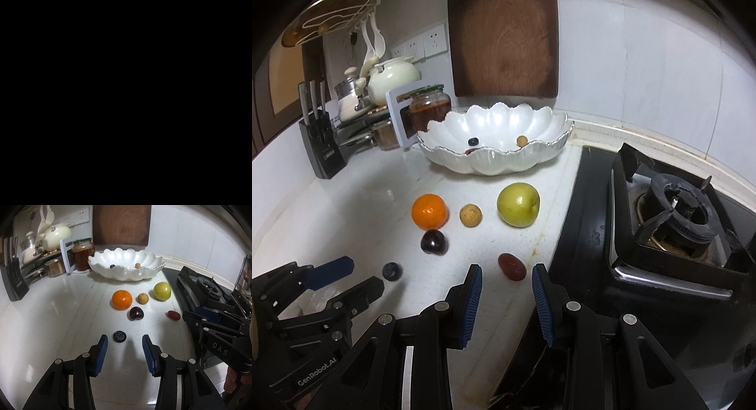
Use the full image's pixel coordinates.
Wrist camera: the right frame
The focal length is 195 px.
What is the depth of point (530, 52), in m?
0.297
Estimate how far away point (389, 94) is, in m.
0.317
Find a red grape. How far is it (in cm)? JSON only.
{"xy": [511, 265], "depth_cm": 17.3}
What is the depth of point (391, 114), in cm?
35.0
